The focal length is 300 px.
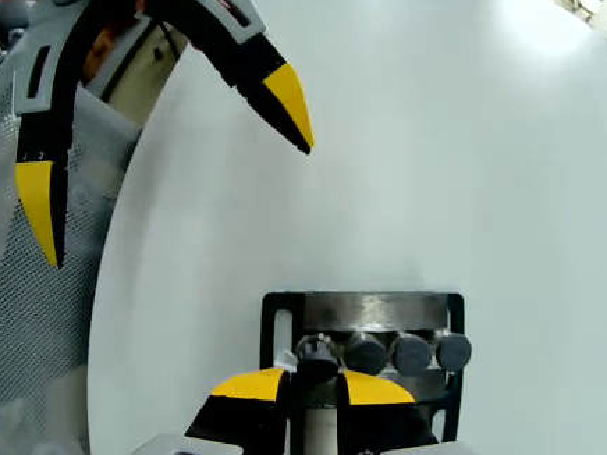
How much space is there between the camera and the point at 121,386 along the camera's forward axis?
17.7 cm

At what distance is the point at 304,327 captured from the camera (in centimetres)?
14.5

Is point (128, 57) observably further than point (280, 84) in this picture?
Yes

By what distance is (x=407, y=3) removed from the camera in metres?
0.283

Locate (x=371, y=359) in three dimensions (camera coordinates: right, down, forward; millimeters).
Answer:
(30, 59, 121)

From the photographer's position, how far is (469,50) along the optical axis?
0.254m

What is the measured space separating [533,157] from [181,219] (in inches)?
12.47

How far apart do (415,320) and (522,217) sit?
0.481 feet

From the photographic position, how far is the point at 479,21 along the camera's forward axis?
0.274 metres

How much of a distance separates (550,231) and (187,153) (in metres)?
0.321

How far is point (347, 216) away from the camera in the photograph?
8.09 inches

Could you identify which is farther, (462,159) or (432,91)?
(432,91)

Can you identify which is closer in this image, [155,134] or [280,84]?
[280,84]

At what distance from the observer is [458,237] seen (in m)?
0.197

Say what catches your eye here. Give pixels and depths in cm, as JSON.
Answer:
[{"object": "dark rubber stopper", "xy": [319, 361], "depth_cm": 11.6}, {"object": "black vise", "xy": [280, 309], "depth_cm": 18.7}]

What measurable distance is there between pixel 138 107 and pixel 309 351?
141.4 centimetres

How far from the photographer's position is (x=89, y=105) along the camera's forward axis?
0.194 metres

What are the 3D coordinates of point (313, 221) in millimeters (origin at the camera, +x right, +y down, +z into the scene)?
(7, -4, 206)
